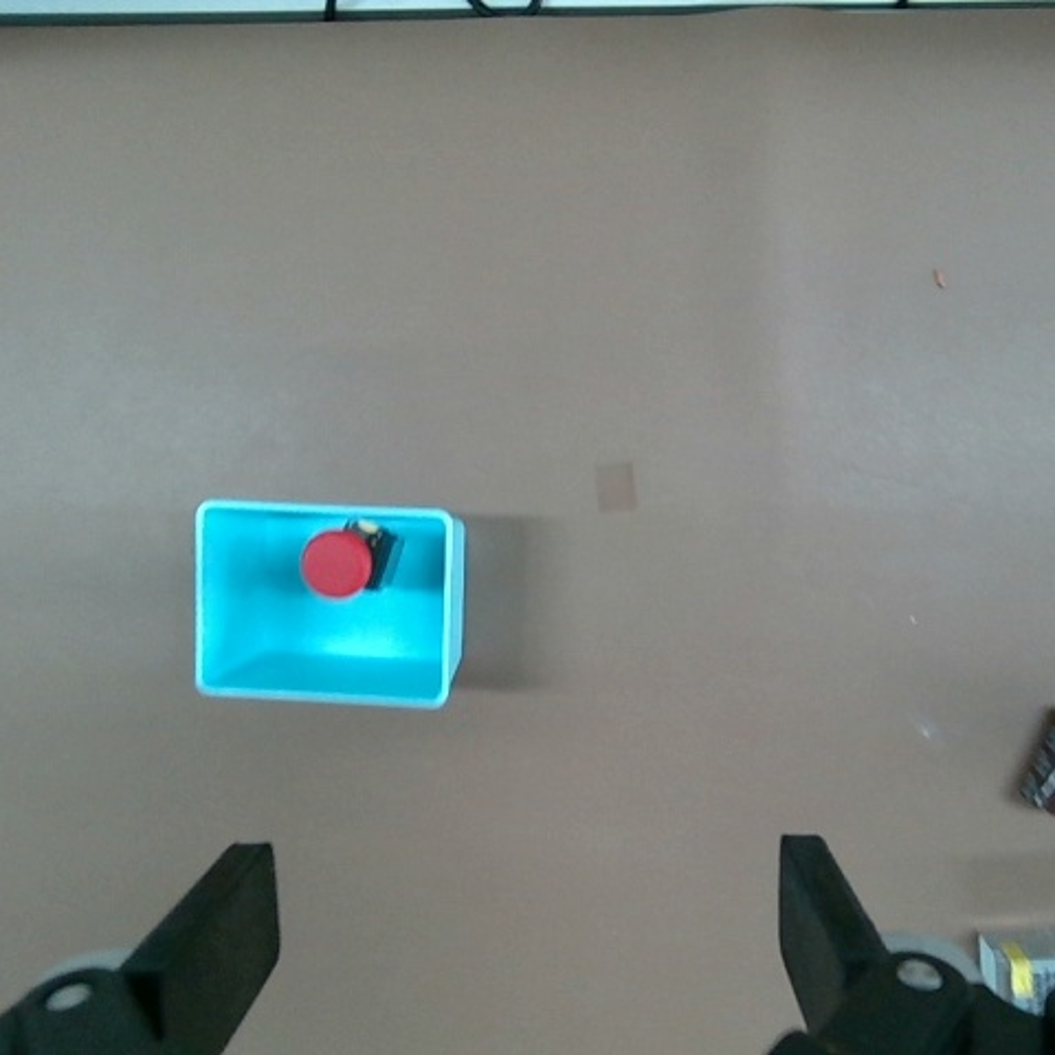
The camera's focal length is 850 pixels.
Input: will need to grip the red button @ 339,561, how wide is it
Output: 3.8 centimetres.
